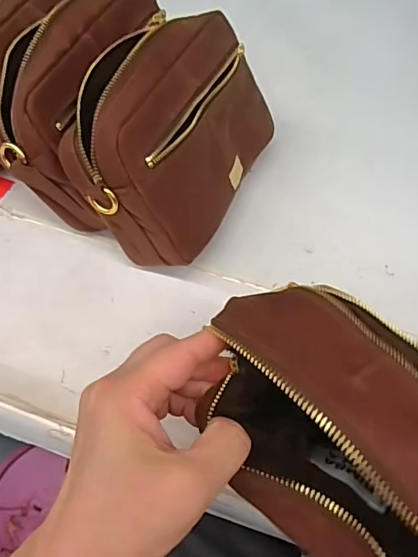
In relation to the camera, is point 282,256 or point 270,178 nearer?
point 282,256

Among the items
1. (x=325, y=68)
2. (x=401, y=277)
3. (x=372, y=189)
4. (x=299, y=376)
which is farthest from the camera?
(x=325, y=68)

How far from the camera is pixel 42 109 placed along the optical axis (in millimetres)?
340

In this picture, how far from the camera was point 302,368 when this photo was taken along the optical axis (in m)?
0.210

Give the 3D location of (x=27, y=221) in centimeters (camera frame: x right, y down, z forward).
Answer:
(-16.3, -5.0, 42.4)

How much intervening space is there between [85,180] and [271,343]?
0.631ft

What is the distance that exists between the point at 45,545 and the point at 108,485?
0.148 ft

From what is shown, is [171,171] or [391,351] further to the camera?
[171,171]

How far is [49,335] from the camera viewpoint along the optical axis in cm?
35.1

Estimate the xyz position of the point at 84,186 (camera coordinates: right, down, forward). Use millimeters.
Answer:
(-89, -65, 340)

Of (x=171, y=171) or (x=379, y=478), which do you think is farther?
(x=171, y=171)

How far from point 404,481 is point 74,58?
34.8 centimetres

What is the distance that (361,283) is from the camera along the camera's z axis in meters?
0.394

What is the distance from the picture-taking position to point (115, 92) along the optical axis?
1.031 ft

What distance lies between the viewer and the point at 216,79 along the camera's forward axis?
0.367 meters

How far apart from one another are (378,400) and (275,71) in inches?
16.52

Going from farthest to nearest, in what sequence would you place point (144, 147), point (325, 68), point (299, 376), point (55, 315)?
point (325, 68), point (55, 315), point (144, 147), point (299, 376)

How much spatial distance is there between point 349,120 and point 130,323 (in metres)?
0.307

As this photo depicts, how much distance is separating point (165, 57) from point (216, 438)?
10.25 inches

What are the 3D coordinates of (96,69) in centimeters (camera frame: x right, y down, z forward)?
(-8.4, -15.3, 36.0)

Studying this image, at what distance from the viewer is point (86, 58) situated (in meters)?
0.369

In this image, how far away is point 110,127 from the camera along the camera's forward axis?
0.306 meters

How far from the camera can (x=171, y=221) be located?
0.346 meters
